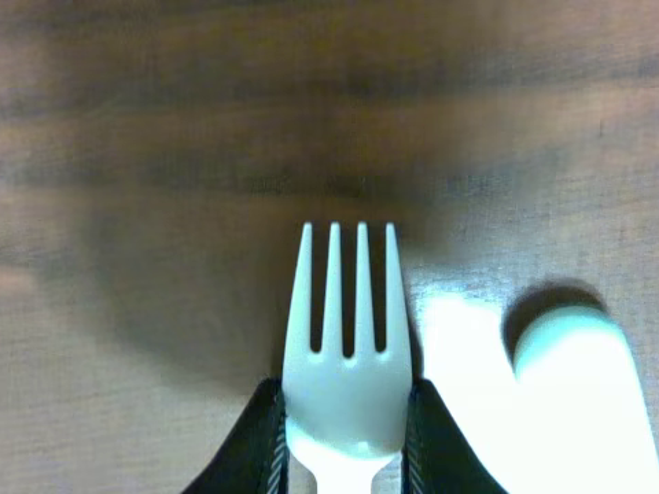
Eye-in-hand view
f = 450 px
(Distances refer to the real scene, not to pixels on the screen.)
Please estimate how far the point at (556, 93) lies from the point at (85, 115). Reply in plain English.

The point at (556, 93) and the point at (85, 115) are 8.4 centimetres apart.

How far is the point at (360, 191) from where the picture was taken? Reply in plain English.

The camera depth at the point at (360, 191) is 8.4 centimetres.

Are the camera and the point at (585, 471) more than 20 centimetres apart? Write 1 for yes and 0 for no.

0

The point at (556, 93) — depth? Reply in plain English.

The point at (556, 93) lies at roughly 7.7 centimetres from the camera.

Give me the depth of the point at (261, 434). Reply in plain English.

The depth of the point at (261, 434) is 6.9 centimetres.

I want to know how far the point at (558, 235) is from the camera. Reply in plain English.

Measured from the camera, the point at (558, 235) is 8.6 centimetres away.

